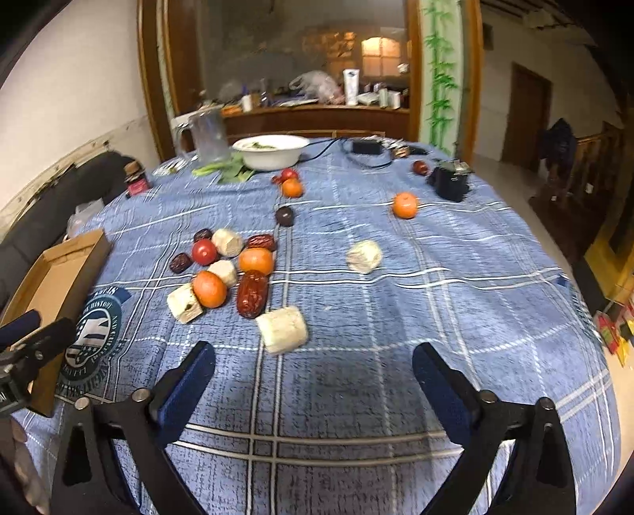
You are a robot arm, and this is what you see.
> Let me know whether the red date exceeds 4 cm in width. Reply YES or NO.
NO
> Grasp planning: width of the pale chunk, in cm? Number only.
3.2
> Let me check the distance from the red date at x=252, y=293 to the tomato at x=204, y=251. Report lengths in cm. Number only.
9.1
